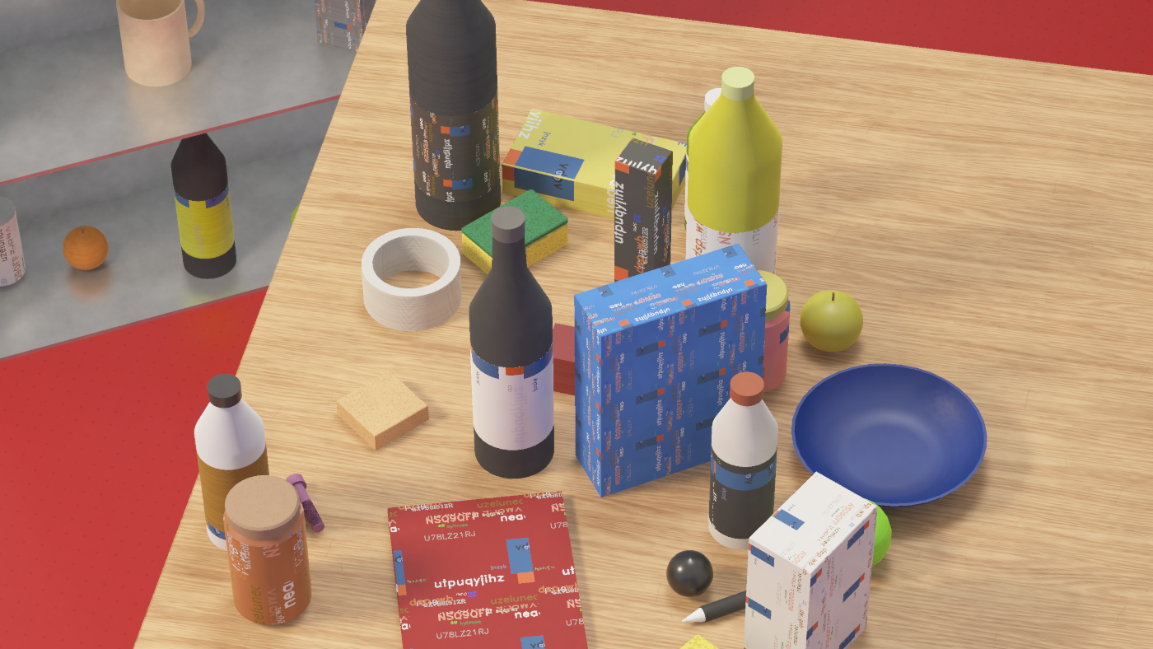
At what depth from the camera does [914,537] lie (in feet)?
9.74

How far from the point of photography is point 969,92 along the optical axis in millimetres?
3414

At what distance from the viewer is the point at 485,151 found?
3207mm

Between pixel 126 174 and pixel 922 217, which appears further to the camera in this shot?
pixel 126 174

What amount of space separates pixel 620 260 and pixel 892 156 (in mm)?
370

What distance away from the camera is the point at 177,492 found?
4.27m

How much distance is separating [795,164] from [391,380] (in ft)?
1.72

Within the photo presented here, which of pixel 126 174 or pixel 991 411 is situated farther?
pixel 126 174

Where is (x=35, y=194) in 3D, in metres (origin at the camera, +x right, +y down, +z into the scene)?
(-0.777, -0.186, 4.613)

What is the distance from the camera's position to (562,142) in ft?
10.83

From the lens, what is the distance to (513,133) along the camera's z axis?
3371mm

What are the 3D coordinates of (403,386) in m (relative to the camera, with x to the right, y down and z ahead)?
(-0.166, 0.060, 3.082)

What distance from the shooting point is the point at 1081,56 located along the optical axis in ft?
16.07

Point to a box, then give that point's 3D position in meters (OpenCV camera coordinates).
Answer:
(642, 208), at (0.064, -0.111, 3.074)

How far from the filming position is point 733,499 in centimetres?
291.4

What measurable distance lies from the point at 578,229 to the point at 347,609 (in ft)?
1.78

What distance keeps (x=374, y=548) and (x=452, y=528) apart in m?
0.07

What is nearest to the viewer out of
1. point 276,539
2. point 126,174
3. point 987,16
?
point 276,539
